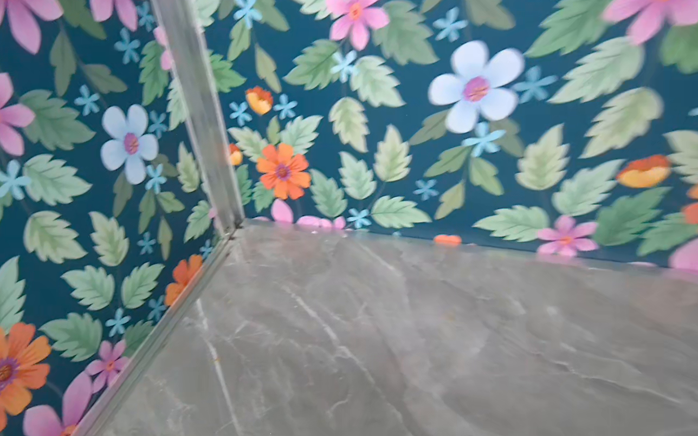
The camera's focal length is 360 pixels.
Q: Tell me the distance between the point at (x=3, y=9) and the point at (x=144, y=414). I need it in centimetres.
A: 36.9 cm or so.
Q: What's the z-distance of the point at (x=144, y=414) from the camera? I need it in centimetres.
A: Approximately 32.1 cm.
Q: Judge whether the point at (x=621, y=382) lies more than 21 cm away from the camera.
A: yes
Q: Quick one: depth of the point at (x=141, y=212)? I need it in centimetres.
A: It's roughly 44.0 cm from the lens.
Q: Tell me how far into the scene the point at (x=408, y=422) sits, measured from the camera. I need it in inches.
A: The point at (x=408, y=422) sits about 12.8 in away.
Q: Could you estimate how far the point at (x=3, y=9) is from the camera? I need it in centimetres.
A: It's roughly 27.7 cm from the lens.
